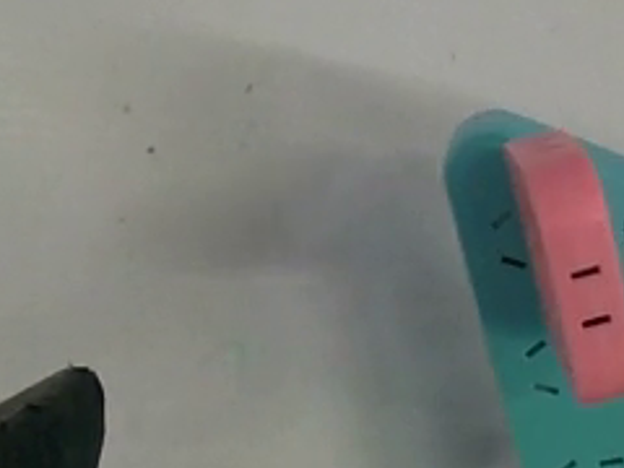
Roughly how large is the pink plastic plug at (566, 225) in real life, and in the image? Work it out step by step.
Physical size ≈ 6.6 cm
Edges: (544, 132), (608, 398)
Size in the image = sqrt((608 - 544)^2 + (398 - 132)^2) = 274 px
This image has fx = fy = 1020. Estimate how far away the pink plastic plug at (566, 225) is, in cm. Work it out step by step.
Distance = focal length * physical size / size in the image = 1020 * 6.6 / 274 = 24.6 cm
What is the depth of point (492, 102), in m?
0.409
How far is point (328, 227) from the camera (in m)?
0.338
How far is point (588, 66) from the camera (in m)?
0.467
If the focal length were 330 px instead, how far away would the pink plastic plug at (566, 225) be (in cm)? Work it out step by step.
Distance = focal length * physical size / size in the image = 330 * 6.6 / 274 = 7.9 cm
